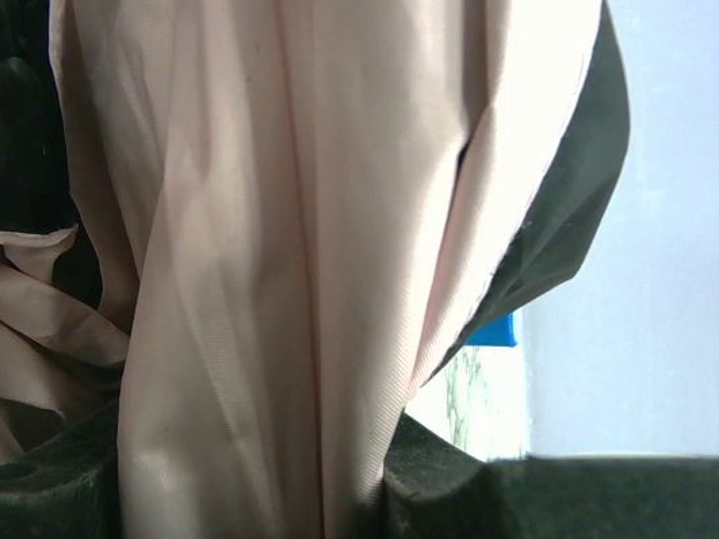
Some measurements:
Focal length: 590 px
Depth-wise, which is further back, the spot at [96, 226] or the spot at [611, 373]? The spot at [611, 373] is more distant.
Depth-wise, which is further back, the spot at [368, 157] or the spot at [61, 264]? The spot at [61, 264] is more distant.
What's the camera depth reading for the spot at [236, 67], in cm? 6.5 centimetres or so.
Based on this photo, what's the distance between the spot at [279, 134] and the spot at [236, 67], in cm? 0.9 centimetres or so.
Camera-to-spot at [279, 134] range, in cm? The spot at [279, 134] sits about 6.7 centimetres away.
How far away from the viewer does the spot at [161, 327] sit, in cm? Looks like 7.1 centimetres.
